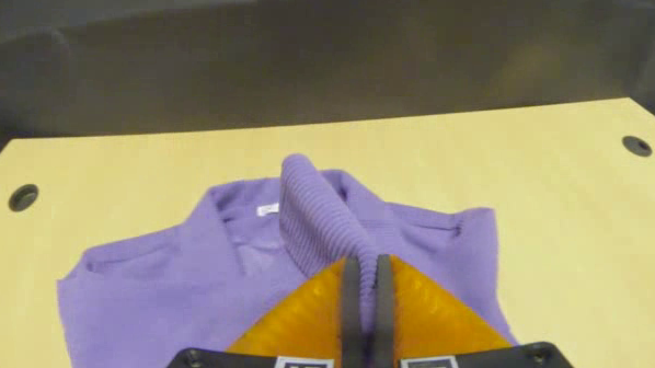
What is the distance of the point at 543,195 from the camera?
0.35 m

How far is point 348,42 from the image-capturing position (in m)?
0.40

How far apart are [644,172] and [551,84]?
0.23 metres

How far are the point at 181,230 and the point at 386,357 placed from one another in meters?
0.29

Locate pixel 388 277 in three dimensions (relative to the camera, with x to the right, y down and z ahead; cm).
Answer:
(2.0, 3.7, 11.5)

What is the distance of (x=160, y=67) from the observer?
40.3 centimetres

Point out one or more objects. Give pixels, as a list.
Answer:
- single ribbed sleeve cuff (312, 220)

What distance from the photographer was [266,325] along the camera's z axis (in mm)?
90

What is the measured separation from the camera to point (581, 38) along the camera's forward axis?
396mm

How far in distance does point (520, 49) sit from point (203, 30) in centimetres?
43.9

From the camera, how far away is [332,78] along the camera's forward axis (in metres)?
0.43

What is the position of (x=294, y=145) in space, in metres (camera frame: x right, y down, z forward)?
(-0.043, -0.056, 0.449)

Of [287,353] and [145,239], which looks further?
[145,239]

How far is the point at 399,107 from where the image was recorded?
18.66 inches

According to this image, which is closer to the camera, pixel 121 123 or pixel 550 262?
pixel 550 262

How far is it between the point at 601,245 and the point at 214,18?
20.86 inches

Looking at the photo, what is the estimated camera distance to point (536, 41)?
39.9 cm

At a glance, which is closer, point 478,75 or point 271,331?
point 271,331
